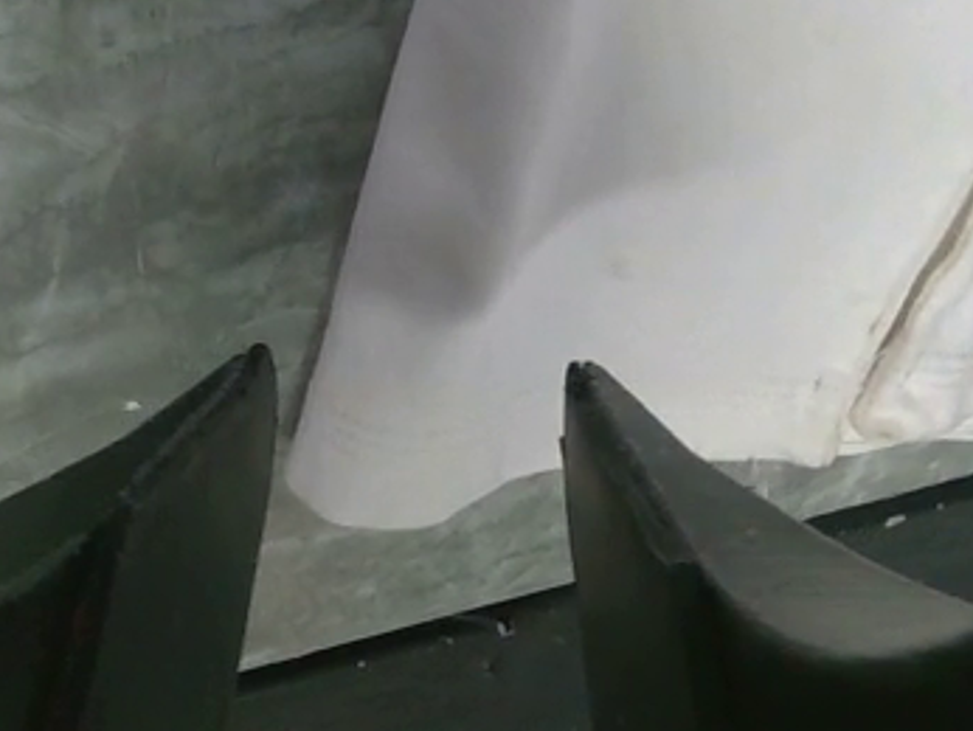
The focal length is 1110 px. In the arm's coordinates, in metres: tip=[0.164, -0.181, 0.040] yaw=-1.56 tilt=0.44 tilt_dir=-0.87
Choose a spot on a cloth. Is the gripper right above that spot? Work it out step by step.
Cloth: at (878, 74)
Spot straight below the gripper: (356, 255)
Offset right in the picture ~ 0.093 m
Offset up in the picture ~ 0.018 m
Picture right, in the arm's axes = (cos(yaw), sin(yaw)) = (cos(-1.56), sin(-1.56)) = (0.011, -1.000)
Picture up, in the arm's axes = (-sin(yaw), cos(yaw)) = (1.000, 0.011)
Move = offset right * picture right + offset up * picture up = 0.093 * (0.011, -1.000) + 0.018 * (1.000, 0.011) = (0.019, -0.093) m
Target = tip + move = (0.164, -0.181) + (0.019, -0.093) = (0.183, -0.274) m
Length of the move = sqrt(0.019**2 + (-0.093)**2) = 0.095 m
Lined up (within 0.02 m)? 0.095 >= 0.02, so no
